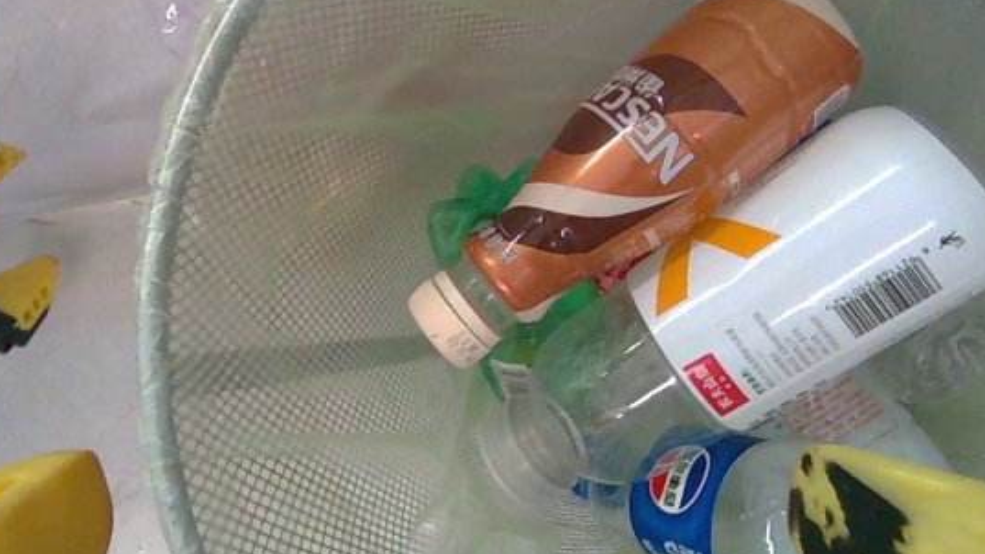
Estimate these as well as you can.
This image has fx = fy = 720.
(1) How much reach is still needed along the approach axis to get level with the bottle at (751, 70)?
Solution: Looks like 14.8 centimeters.
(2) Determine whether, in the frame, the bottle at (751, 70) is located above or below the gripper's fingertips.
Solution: In the frame, the bottle at (751, 70) is above the gripper's fingertips.
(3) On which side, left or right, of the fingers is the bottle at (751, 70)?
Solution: Right, I think.
